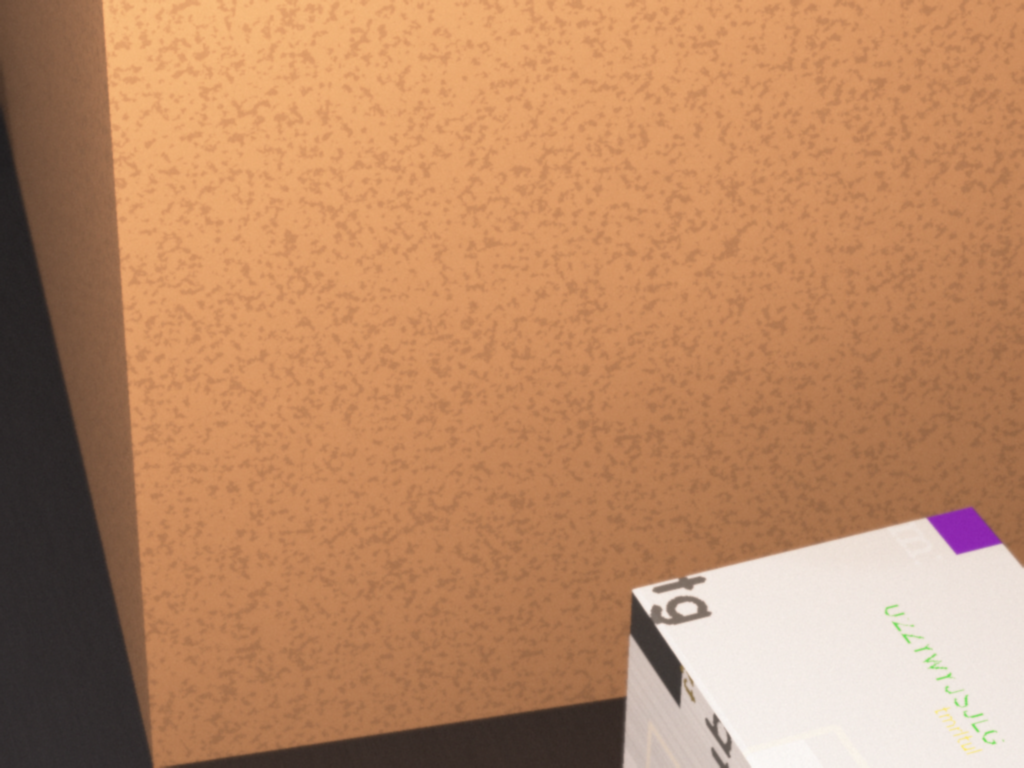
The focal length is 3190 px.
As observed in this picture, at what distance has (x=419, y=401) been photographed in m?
0.580

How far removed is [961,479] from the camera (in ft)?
2.044

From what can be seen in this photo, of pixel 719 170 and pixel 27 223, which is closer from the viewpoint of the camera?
pixel 719 170

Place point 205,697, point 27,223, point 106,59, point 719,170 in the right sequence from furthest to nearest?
point 27,223 > point 205,697 > point 719,170 > point 106,59

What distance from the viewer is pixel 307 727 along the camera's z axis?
0.618m

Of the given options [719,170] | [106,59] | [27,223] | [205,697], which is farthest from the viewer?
[27,223]

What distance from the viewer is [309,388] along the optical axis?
0.572 meters

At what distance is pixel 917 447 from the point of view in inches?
24.23

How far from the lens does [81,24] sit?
56.2 cm

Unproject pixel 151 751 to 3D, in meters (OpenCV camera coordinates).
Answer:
(-0.070, 0.071, 0.616)

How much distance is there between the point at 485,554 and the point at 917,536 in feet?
0.282

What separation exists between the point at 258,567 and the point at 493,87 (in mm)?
107

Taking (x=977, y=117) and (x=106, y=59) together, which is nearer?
(x=106, y=59)

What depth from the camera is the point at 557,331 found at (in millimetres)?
579

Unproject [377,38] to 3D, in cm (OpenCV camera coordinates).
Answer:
(-2.3, -5.8, 53.5)

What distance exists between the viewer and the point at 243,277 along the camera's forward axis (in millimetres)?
555

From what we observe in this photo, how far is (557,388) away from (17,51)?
0.680 feet

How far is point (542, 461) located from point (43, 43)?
0.145 metres

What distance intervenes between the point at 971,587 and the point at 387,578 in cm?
11.3

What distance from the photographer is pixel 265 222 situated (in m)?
0.550

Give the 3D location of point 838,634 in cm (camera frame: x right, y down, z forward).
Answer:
(5.6, 4.3, 54.5)

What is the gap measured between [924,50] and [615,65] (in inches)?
2.24

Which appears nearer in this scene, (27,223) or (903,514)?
(903,514)
